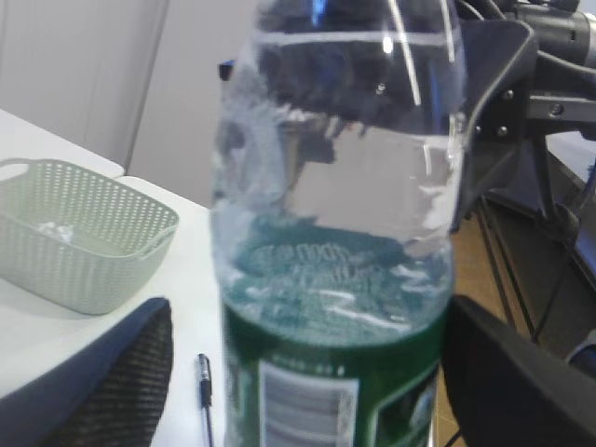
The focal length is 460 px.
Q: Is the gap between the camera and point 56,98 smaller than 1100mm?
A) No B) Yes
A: A
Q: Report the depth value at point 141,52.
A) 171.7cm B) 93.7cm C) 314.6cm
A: A
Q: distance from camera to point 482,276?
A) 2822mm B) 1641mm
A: A
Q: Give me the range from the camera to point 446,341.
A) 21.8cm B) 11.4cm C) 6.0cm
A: B
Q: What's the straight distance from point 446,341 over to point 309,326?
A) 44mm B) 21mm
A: A
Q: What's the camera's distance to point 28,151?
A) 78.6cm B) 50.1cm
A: A
